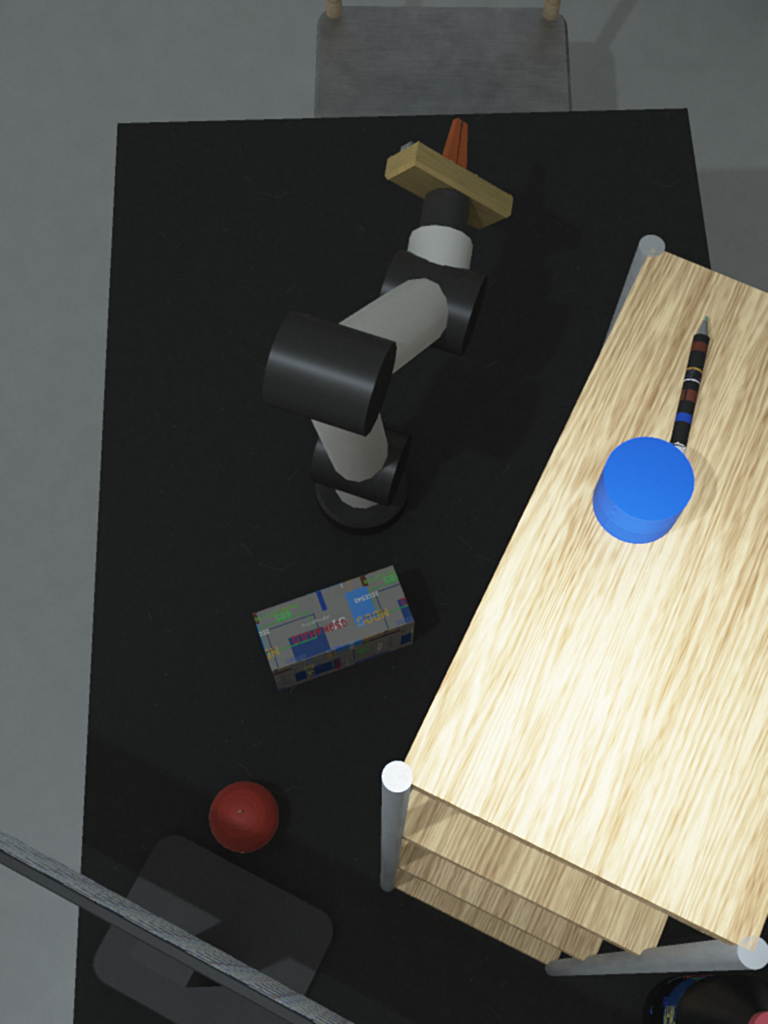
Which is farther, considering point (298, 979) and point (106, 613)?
point (106, 613)

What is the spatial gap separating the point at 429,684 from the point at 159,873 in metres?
0.36

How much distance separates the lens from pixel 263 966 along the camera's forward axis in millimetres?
1313

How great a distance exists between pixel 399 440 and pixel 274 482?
209mm

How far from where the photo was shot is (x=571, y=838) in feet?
2.07

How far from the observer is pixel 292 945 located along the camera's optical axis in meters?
1.32

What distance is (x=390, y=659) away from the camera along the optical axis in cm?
144.0

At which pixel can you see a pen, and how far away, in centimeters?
[690, 387], 71.1 centimeters

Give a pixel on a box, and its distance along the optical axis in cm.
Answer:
[335, 627], 135.2 cm

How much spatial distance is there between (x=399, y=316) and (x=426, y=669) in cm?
46.5

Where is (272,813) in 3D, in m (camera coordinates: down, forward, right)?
(0.321, 1.326, -0.119)

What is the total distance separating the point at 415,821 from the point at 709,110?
2.21 meters

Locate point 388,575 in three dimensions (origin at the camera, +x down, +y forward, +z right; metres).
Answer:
(0.070, 1.373, 0.005)

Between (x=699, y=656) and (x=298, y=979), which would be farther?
(x=298, y=979)

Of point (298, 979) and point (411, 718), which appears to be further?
point (411, 718)

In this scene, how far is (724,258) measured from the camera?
2.55m

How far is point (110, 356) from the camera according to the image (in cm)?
157.7

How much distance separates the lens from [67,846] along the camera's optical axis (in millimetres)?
2133

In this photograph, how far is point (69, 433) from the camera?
2.41 metres
